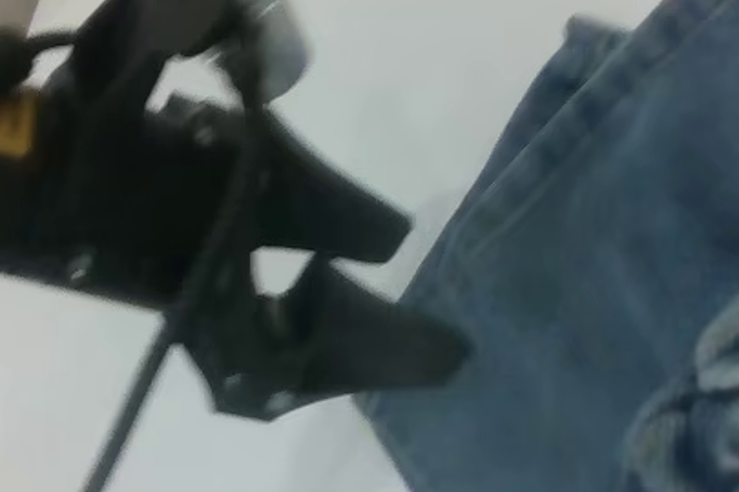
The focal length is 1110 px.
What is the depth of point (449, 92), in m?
0.517
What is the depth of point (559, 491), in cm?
37.9
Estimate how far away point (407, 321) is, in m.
0.359
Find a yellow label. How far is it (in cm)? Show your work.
Location: (2, 126)
Edges: (1, 101), (1, 153)
Span in the image = 153 - 101 = 52 px
True span ≈ 1.4 cm
Distance = focal length · true span / span in the image = 1110 · 1.4 / 52 = 29.9 cm
